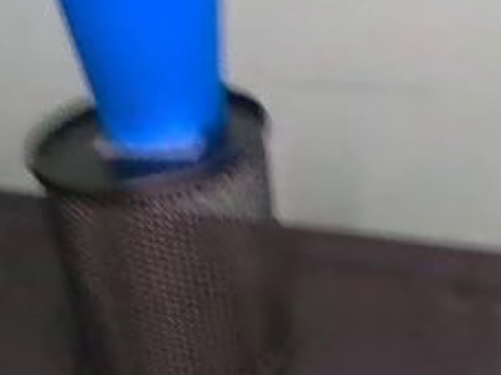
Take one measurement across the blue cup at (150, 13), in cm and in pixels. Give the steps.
True size: about 4.9 cm
Edge pixels: (64, 16), (218, 11)
Size in the image = sqrt((218 - 64)^2 + (16 - 11)^2) = 154 px
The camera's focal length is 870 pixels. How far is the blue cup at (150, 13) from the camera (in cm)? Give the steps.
Depth = focal length * true size / size in the image = 870 * 4.9 / 154 = 27.7 cm
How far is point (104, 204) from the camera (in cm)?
27.1
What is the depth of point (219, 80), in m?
0.301
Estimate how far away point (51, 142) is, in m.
0.309
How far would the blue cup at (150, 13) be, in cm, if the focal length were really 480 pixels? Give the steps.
Depth = focal length * true size / size in the image = 480 * 4.9 / 154 = 15.3 cm
